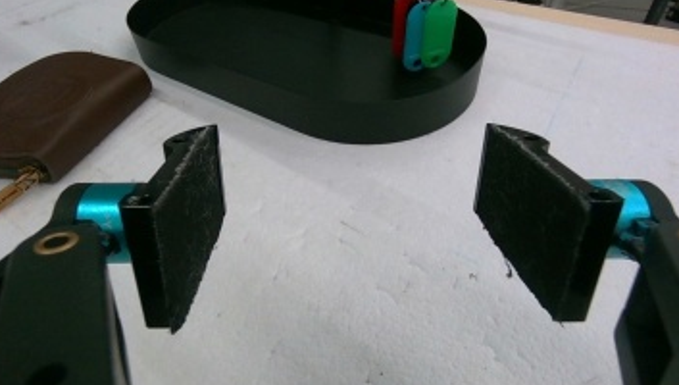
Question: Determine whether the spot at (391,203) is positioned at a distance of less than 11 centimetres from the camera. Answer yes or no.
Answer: No.

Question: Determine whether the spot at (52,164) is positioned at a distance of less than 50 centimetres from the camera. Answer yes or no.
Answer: Yes.

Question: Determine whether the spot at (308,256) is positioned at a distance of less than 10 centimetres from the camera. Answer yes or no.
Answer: No.

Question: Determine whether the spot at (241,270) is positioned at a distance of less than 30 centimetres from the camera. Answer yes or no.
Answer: Yes.

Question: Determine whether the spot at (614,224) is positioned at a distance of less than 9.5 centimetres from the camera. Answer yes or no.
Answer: Yes.

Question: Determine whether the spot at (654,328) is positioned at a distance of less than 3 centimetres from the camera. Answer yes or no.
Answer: No.

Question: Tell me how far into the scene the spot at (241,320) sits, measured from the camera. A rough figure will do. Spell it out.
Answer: Seventeen centimetres.

